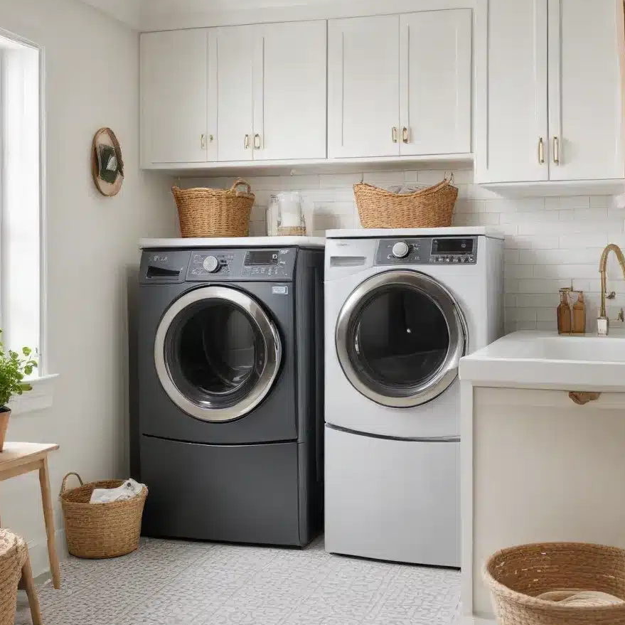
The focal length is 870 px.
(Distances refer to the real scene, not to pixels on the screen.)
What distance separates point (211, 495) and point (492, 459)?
1570 millimetres

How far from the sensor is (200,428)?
3756 millimetres

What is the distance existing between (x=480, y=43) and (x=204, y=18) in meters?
1.31

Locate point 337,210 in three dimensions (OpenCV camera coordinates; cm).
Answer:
(12, -50, 425)

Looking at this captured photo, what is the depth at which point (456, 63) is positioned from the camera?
375 centimetres

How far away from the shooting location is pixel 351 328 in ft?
11.7

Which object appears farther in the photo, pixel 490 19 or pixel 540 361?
pixel 490 19

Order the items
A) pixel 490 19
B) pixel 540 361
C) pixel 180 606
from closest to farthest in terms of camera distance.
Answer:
pixel 540 361 < pixel 180 606 < pixel 490 19

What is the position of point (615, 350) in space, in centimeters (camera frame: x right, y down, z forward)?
(119, 15, 341)

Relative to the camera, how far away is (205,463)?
12.3 ft

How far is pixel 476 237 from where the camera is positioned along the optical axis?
3.46 metres

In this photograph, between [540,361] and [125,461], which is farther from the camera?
[125,461]

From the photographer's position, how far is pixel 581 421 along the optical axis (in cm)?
248

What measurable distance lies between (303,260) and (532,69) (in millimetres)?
1228

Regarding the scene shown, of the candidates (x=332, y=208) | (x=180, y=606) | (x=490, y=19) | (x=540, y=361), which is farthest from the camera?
(x=332, y=208)

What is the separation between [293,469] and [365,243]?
998 mm

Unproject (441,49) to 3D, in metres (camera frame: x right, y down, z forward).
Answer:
(0.56, -1.14, 3.76)

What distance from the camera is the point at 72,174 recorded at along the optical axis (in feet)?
11.8

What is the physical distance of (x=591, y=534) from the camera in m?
2.50

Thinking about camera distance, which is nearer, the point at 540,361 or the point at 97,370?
the point at 540,361

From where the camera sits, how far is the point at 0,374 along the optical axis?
2.83 metres

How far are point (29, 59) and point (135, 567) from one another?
2039 mm

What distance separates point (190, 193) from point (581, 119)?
1.73 m
